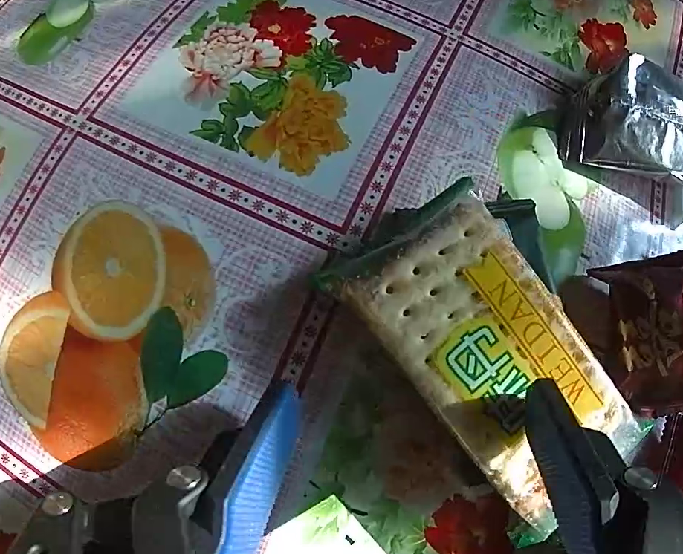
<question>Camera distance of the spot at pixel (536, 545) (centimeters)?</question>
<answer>Approx. 13.0 cm.</answer>
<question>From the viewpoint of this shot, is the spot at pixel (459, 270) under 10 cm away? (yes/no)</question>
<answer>No.</answer>
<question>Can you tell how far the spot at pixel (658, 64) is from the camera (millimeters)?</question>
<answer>Approx. 186 mm.</answer>
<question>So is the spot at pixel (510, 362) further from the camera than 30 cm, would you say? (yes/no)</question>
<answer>No.</answer>
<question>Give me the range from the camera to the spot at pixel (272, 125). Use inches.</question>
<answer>Approx. 6.5 in.</answer>
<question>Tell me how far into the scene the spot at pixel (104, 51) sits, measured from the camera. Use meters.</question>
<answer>Approx. 0.168 m.</answer>
